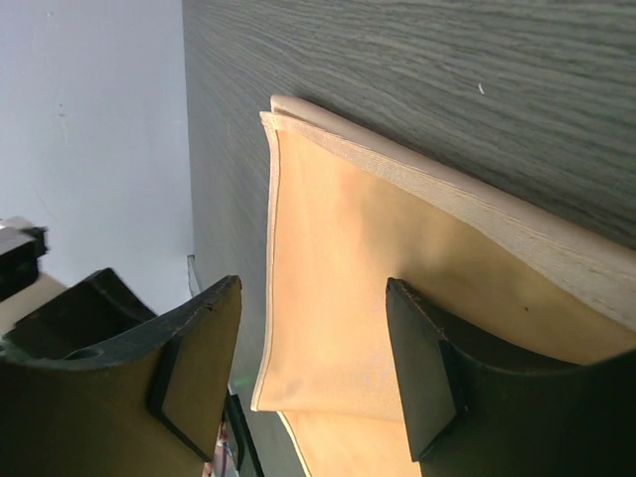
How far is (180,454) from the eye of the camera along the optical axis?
88mm

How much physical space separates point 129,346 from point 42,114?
24.29 inches

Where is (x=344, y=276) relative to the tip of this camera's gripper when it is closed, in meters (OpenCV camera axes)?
(0.015, 0.001, 0.042)

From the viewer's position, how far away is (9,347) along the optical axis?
241mm

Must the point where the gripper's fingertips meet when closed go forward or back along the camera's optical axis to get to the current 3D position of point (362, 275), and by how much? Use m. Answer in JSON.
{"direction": "forward", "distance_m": 0.027}

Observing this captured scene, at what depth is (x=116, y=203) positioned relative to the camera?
660mm

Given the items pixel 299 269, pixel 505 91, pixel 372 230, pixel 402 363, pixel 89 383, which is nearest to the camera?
pixel 89 383

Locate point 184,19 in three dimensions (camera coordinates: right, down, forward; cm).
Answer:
(-17.3, -28.0, 49.4)

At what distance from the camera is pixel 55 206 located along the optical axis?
62.3 centimetres

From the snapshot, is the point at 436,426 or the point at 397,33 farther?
the point at 397,33

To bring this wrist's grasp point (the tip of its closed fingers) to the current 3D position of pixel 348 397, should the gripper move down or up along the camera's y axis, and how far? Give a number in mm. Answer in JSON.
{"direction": "down", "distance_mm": 66}

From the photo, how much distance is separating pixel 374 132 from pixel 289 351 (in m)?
0.168

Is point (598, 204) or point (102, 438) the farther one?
point (598, 204)

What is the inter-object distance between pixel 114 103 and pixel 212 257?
27.6cm

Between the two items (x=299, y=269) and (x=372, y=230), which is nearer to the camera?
(x=372, y=230)

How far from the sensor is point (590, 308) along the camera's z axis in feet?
0.283

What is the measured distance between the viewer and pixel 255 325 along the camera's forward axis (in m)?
0.370

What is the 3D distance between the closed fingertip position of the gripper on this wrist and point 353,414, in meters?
0.094

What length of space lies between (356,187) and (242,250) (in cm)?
23.0

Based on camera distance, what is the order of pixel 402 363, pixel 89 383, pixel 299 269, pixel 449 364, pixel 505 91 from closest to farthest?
pixel 89 383 → pixel 449 364 → pixel 505 91 → pixel 402 363 → pixel 299 269

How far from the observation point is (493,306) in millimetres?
111

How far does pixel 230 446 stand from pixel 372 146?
548 millimetres

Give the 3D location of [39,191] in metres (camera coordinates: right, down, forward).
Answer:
(-0.437, -0.073, 0.600)

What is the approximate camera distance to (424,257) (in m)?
0.135

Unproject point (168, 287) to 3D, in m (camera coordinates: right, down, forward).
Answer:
(-0.315, 0.104, 0.810)

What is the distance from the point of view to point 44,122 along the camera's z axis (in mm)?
551

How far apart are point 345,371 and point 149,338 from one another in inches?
5.45
